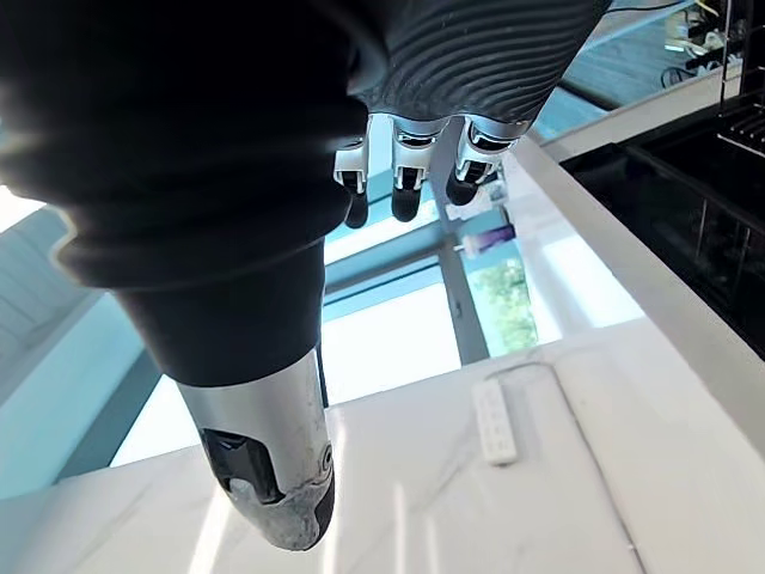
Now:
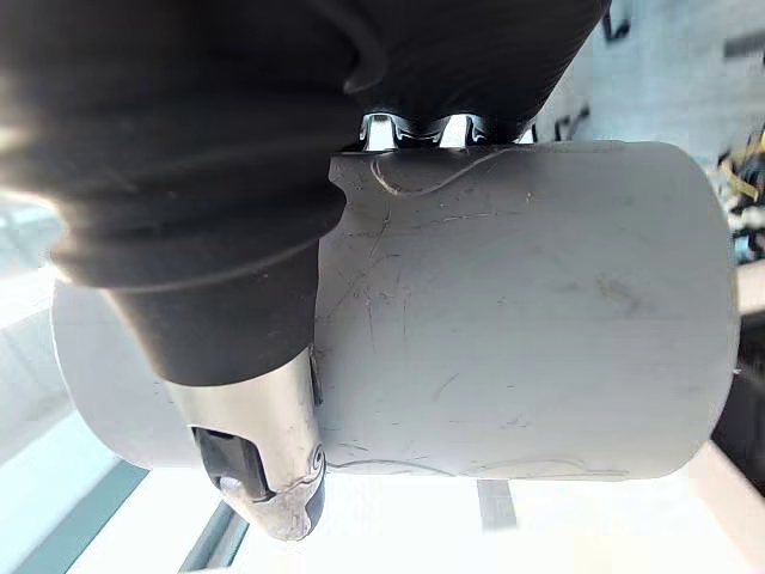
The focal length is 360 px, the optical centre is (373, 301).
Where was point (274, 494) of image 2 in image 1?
moved
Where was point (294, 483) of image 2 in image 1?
moved
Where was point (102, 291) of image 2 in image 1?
on the gripper
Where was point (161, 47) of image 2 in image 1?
on the gripper
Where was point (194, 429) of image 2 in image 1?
on the gripper
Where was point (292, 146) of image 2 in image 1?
on the gripper
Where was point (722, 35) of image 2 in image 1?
out of view
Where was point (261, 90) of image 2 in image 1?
on the gripper
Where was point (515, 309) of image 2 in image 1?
out of view
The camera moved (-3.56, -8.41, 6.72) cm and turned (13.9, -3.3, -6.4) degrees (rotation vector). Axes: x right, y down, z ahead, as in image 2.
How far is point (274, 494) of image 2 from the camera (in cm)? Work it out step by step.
In image 1: it moved, so can't triangulate
Estimated depth ≈ 7.3 cm
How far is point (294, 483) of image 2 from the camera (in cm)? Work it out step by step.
In image 1: it moved, so can't triangulate
Estimated depth ≈ 7.5 cm
